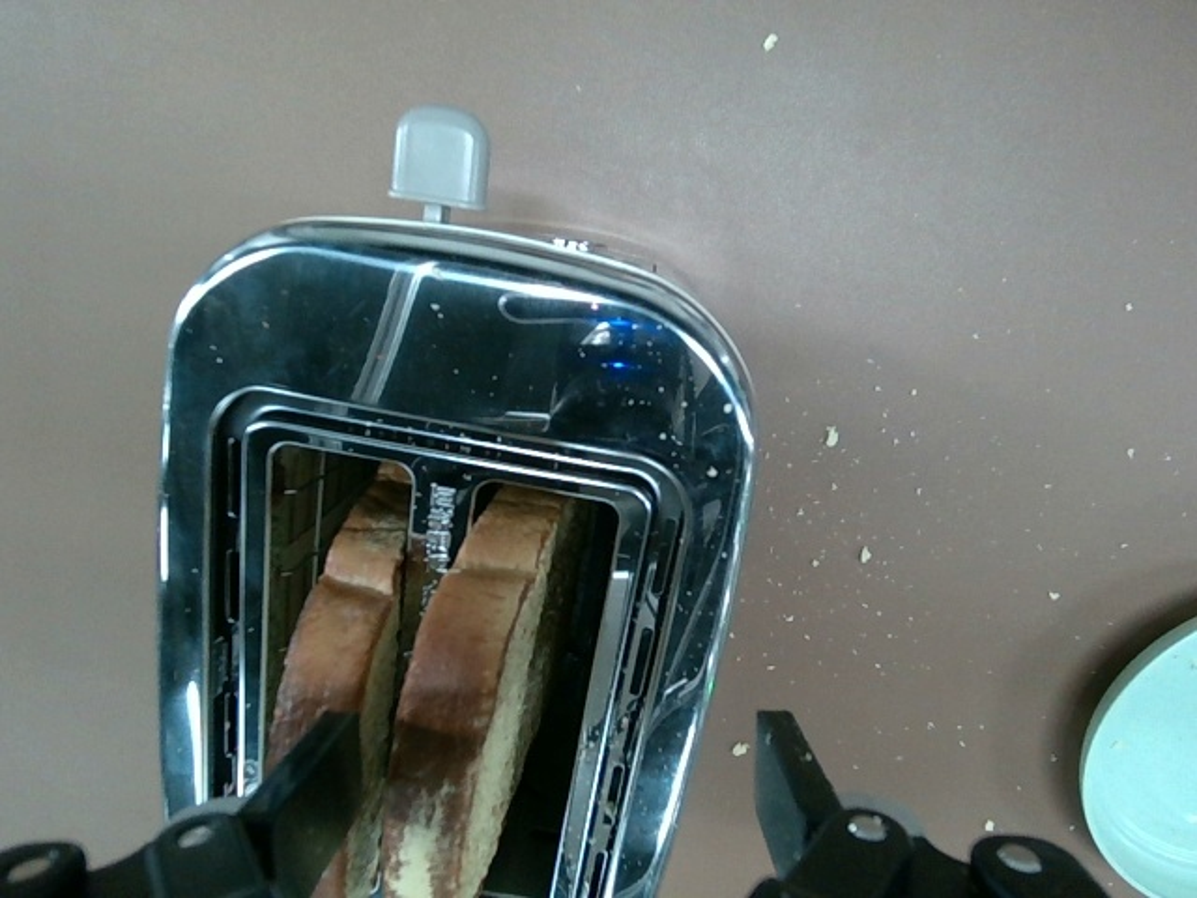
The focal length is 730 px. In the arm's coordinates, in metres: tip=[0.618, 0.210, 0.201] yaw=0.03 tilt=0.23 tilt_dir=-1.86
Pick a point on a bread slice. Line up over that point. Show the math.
Bread slice: pixel (339, 668)
Spot straight below the gripper: (577, 641)
Gap right in the image ~ -0.045 m
Gap up in the image ~ 0.020 m (measured in the arm's xy plane; from this camera angle, the point appears below the landing spot)
Image right, in the arm's axes = (cos(yaw), sin(yaw)) = (cos(0.03), sin(0.03)) = (1.000, 0.030)
Image up, in the arm's axes = (-sin(yaw), cos(yaw)) = (-0.030, 1.000)
Move = gap right * image right + gap up * image up = -0.045 * (1.000, 0.030) + 0.020 * (-0.030, 1.000) = (-0.046, 0.019) m
Goal = tip + move = (0.618, 0.210) + (-0.046, 0.019) = (0.572, 0.229) m
Distance to move = sqrt((-0.046)**2 + 0.019**2) = 0.050 m
Lined up already (within 0.02 m)? 0.050 >= 0.02, so no
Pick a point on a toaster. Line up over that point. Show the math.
Toaster: pixel (479, 360)
Spot straight below the gripper: (577, 641)
Gap right in the image ~ -0.019 m
Gap up in the image ~ 0.080 m
Image right, in the arm's axes = (cos(yaw), sin(yaw)) = (cos(0.03), sin(0.03)) = (1.000, 0.030)
Image up, in the arm's axes = (-sin(yaw), cos(yaw)) = (-0.030, 1.000)
Move = gap right * image right + gap up * image up = -0.019 * (1.000, 0.030) + 0.080 * (-0.030, 1.000) = (-0.021, 0.079) m
Goal = tip + move = (0.618, 0.210) + (-0.021, 0.079) = (0.597, 0.289) m
Distance to move = sqrt((-0.021)**2 + 0.079**2) = 0.082 m
Lined up already (within 0.02 m)? 0.082 >= 0.02, so no
